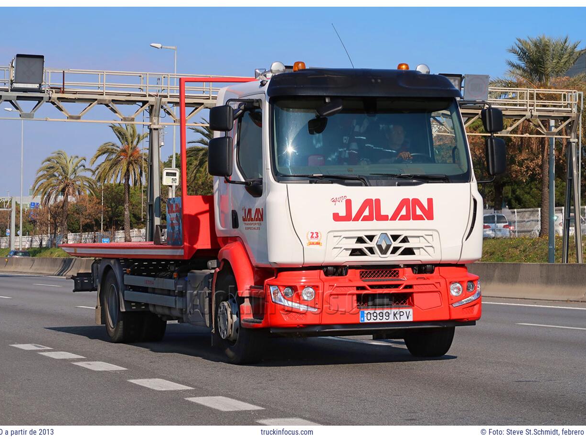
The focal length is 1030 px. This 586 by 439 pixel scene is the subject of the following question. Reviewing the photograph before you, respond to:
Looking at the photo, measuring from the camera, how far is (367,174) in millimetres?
9942

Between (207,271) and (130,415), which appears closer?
(130,415)

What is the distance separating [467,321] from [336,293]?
4.66 feet

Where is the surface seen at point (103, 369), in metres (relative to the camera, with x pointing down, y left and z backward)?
(1.52, 1.91, -10.36)

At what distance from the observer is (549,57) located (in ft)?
154

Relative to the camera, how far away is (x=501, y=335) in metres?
13.9

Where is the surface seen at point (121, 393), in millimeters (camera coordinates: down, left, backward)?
(1450, 1428, -8515)

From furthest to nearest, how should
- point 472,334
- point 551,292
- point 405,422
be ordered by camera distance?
point 551,292 → point 472,334 → point 405,422

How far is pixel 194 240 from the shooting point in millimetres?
11556

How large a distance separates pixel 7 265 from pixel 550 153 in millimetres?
31641

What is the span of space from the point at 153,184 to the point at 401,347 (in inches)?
742

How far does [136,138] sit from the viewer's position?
5698cm

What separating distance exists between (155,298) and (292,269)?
3.07 m

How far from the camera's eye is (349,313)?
982 cm

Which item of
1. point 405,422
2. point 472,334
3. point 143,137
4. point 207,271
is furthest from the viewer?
point 143,137

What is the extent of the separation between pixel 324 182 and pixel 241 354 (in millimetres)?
1972

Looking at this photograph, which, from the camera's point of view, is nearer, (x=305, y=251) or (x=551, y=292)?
(x=305, y=251)

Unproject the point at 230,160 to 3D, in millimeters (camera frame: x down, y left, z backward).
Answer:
(-588, 619, -10231)

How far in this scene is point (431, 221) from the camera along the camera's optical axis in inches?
396

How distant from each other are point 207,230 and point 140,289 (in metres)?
1.87

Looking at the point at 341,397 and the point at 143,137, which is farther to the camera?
the point at 143,137

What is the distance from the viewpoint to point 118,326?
43.9ft

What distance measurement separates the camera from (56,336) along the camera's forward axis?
14356 millimetres
